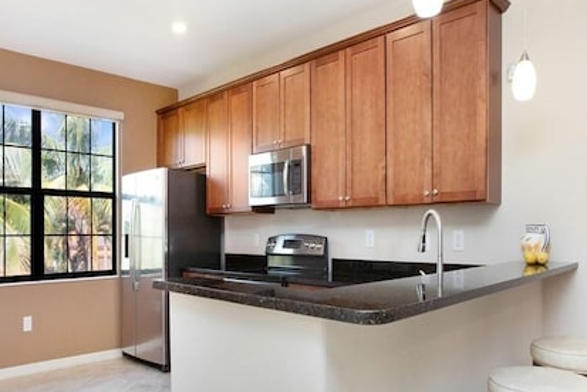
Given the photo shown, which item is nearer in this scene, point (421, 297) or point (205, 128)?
point (421, 297)

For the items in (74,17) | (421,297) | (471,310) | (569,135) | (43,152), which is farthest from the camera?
(43,152)

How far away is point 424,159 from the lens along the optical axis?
8.96ft

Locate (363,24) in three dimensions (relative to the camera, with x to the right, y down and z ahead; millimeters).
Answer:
(506, -1244, 3432)

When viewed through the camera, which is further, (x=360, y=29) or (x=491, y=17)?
(x=360, y=29)

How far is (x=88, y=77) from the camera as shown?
14.4 feet

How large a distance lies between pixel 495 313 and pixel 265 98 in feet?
8.06

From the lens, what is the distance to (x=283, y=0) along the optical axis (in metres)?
3.20

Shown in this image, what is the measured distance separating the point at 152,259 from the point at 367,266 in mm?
1983

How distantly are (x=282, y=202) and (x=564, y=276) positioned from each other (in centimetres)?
192

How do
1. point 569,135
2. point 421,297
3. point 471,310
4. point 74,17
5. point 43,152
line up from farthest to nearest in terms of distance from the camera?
point 43,152, point 74,17, point 569,135, point 471,310, point 421,297

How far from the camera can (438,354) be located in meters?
1.59

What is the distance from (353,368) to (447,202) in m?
1.64

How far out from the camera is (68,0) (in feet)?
10.2

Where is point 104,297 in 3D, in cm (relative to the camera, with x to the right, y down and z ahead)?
(-187, 101, 435)

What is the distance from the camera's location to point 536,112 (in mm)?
2602

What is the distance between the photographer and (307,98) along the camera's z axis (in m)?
3.43

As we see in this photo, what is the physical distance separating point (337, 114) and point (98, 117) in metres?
2.49

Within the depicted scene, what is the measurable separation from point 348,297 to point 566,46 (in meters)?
2.16

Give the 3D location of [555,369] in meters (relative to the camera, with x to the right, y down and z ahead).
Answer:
(0.94, 0.63, 1.60)

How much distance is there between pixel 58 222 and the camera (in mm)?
4146

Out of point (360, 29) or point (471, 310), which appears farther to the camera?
point (360, 29)

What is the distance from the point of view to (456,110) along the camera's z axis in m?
2.62
